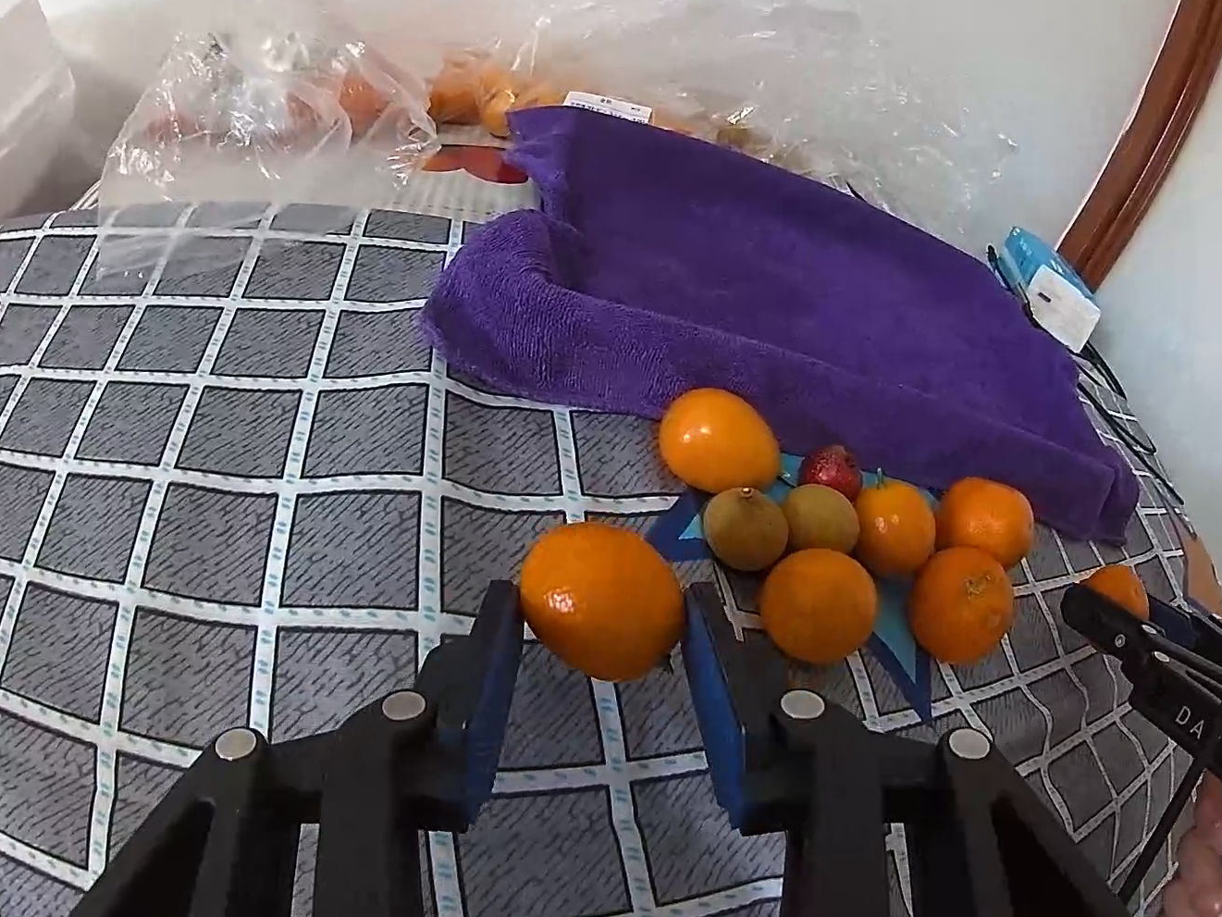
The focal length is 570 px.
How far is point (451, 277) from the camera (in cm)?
18.2
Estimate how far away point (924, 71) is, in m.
0.377
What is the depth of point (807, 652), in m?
0.138
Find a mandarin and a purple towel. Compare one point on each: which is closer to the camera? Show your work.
Mandarin: at (601, 598), depth ~ 10.4 cm
Purple towel: at (749, 292), depth ~ 26.2 cm
Comparison: 10.4 < 26.2
Answer: mandarin
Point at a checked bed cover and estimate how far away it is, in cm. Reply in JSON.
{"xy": [194, 459], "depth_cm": 13.7}
